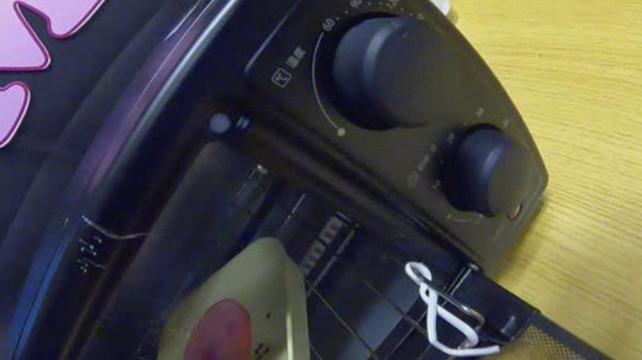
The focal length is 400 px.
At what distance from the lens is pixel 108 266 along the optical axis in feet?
0.305

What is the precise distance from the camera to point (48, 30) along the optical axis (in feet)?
1.564

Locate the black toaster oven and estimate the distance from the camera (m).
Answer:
[178, 125], 0.092 m

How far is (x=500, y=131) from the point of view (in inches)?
5.95

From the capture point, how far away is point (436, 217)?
14.7 centimetres

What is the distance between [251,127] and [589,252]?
0.181 metres

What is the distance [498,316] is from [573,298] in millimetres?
53

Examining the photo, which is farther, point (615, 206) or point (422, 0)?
point (615, 206)

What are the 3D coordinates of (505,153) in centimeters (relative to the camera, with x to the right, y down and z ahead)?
(6.7, -1.2, 13.6)

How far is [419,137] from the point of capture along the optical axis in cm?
13.0

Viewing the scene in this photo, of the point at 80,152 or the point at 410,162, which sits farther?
the point at 80,152

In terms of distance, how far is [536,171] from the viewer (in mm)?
175

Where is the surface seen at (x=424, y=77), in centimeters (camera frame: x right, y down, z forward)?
(3.0, -3.4, 11.1)

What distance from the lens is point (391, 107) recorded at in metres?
0.107

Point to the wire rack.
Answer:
(369, 311)

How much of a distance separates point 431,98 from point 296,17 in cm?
4.7

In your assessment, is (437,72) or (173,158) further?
(437,72)

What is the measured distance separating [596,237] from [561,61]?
0.149 meters

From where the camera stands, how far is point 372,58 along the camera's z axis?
0.100 meters
